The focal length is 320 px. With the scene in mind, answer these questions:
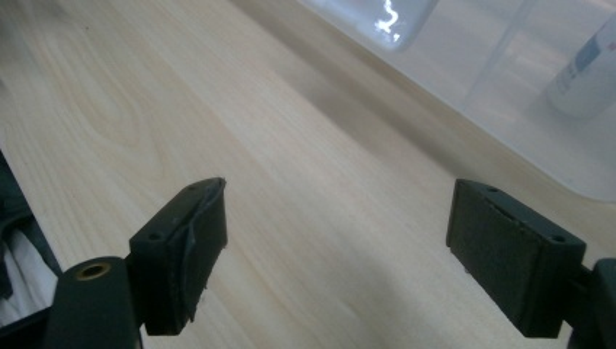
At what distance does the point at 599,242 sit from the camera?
148 millimetres

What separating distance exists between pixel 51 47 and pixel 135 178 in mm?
136

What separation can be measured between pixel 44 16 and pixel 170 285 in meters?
0.281

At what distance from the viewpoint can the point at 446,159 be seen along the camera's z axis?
170mm

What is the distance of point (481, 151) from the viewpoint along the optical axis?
17.1 cm

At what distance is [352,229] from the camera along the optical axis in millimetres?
156

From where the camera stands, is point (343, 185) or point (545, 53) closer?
point (343, 185)

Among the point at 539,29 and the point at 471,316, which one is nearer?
the point at 471,316

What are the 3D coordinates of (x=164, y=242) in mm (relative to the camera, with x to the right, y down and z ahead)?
(-29, 14, 64)

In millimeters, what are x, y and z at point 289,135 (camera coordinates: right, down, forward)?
(-10, -22, 181)

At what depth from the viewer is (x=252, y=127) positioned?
18.5 centimetres

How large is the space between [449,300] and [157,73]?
215mm

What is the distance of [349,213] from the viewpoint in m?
0.160

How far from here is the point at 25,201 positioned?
0.823 feet

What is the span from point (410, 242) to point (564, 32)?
7.02 inches

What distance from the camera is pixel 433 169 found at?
0.168 metres

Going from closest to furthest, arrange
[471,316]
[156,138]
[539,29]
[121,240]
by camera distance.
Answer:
[471,316] → [121,240] → [156,138] → [539,29]
